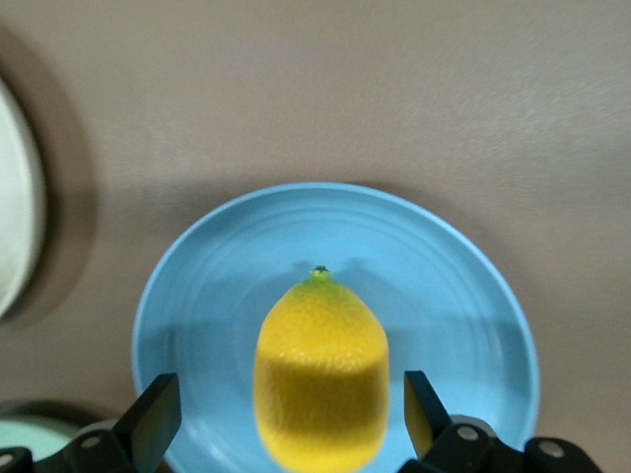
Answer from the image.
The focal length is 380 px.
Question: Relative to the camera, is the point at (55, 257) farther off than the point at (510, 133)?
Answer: Yes

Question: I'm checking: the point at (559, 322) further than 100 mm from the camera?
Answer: Yes

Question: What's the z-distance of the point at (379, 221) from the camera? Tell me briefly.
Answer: I'd estimate 179 mm.

